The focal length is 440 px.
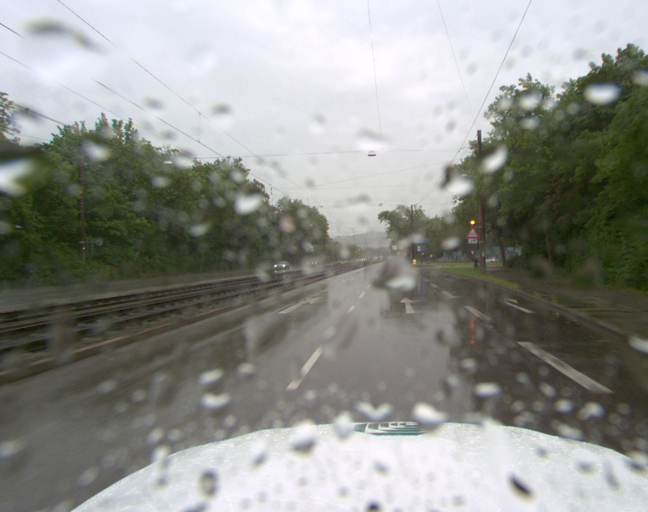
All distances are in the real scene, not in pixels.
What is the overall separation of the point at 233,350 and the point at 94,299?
12.3m

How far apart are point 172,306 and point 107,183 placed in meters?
37.6

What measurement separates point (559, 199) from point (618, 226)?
5761 mm

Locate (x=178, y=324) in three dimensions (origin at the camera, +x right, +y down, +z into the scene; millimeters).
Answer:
(-3151, 1517, 10452)

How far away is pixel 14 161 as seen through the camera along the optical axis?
33.1m

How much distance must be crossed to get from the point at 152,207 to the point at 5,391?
49.7 metres

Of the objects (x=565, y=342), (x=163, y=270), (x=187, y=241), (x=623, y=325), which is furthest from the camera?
(x=187, y=241)

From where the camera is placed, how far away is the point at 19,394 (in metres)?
5.82

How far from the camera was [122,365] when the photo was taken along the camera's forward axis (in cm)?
713

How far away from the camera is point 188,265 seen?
191ft

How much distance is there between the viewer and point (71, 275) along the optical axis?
38305mm

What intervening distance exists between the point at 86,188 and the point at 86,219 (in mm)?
3052

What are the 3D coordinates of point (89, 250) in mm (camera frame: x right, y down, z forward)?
(-20502, -525, 42825)

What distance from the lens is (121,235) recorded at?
45044 mm

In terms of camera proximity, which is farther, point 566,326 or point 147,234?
point 147,234

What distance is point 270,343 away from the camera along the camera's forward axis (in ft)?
27.6

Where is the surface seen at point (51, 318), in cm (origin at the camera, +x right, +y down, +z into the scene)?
(-694, 160, 1261)

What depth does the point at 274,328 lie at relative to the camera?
33.8ft

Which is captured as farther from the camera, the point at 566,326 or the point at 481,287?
the point at 481,287

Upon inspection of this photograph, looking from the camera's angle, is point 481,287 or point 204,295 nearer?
point 204,295

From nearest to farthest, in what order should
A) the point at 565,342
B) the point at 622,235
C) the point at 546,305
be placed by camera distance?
the point at 565,342, the point at 546,305, the point at 622,235

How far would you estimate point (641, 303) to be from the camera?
11.7 metres

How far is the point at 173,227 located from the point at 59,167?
51.9 feet
